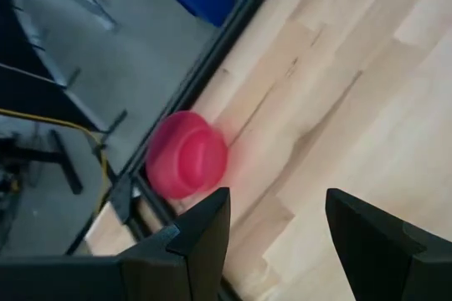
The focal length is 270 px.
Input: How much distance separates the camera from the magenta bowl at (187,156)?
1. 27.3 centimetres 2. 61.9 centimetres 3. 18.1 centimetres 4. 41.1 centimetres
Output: 4
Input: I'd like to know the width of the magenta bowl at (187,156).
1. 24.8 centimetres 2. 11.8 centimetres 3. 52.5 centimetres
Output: 2
